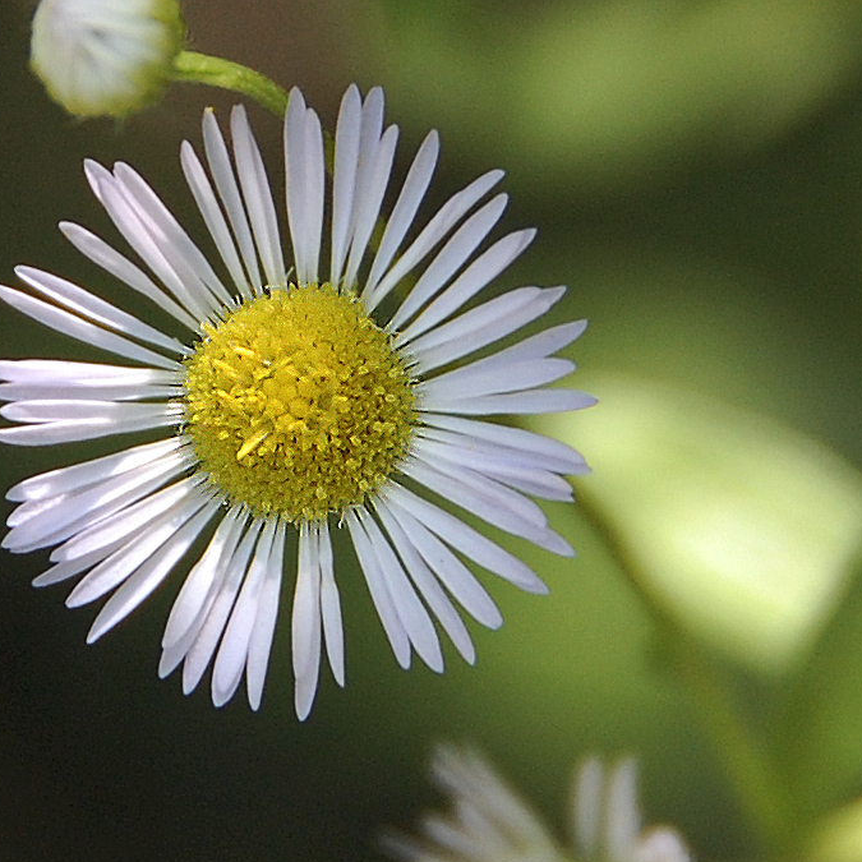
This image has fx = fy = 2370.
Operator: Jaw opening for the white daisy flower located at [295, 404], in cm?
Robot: About 1.7cm
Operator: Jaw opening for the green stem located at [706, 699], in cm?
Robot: About 0.1cm
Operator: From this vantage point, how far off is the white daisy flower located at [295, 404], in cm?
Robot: About 6.6cm
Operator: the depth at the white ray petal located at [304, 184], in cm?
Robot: About 6.3cm
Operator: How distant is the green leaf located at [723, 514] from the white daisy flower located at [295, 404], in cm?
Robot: About 2.5cm
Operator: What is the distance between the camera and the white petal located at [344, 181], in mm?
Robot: About 62mm
